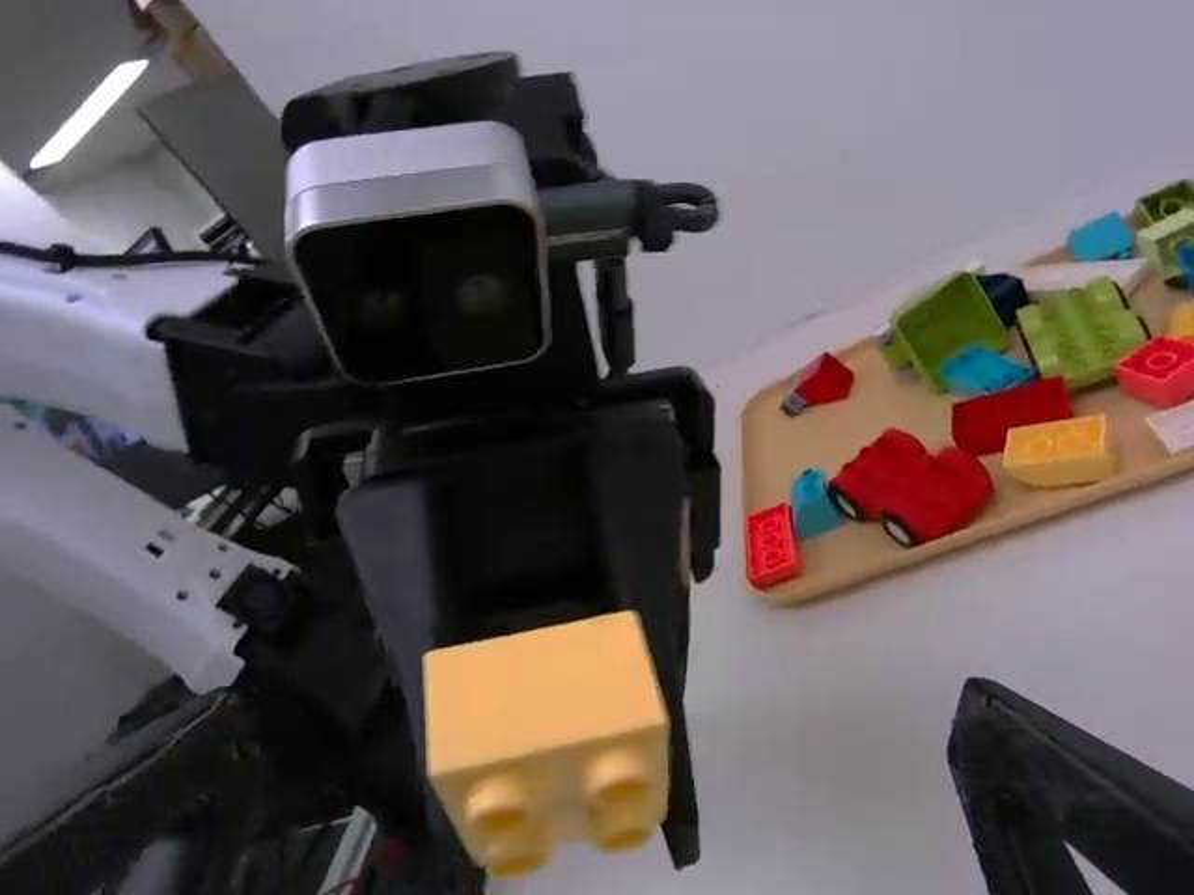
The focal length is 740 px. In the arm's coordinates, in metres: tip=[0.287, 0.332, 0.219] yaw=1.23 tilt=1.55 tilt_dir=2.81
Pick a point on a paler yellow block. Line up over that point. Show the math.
Paler yellow block: at (549, 716)
Spot straight below the gripper: (612, 733)
Error right in the image ≈ -0.008 m
Error up in the image ≈ 0.004 m
Image right, in the arm's axes = (cos(yaw), sin(yaw)) = (cos(1.23), sin(1.23)) = (0.334, 0.942)
Image up, in the arm's axes = (-sin(yaw), cos(yaw)) = (-0.942, 0.334)
Move = error right * image right + error up * image up = -0.008 * (0.334, 0.942) + 0.004 * (-0.942, 0.334) = (-0.006, -0.006) m
Target = tip + move = (0.287, 0.332) + (-0.006, -0.006) = (0.281, 0.326) m
Distance to move = sqrt((-0.006)^2 + (-0.006)^2) = 0.008 m
Lined up before the move (within 0.02 m)? 0.008 < 0.02, so yes
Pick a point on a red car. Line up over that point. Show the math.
Red car: at (926, 495)
Spot straight below the gripper: (612, 733)
Error right in the image ≈ 0.084 m
Error up in the image ≈ 0.297 m
Image right, in the arm's axes = (cos(yaw), sin(yaw)) = (cos(1.23), sin(1.23)) = (0.334, 0.942)
Image up, in the arm's axes = (-sin(yaw), cos(yaw)) = (-0.942, 0.334)
Move = error right * image right + error up * image up = 0.084 * (0.334, 0.942) + 0.297 * (-0.942, 0.334) = (-0.252, 0.178) m
Target = tip + move = (0.287, 0.332) + (-0.252, 0.178) = (0.035, 0.510) m
Distance to move = sqrt((-0.252)^2 + 0.178^2) = 0.309 m
Lined up before the move (within 0.02 m)? 0.309 >= 0.02, so no
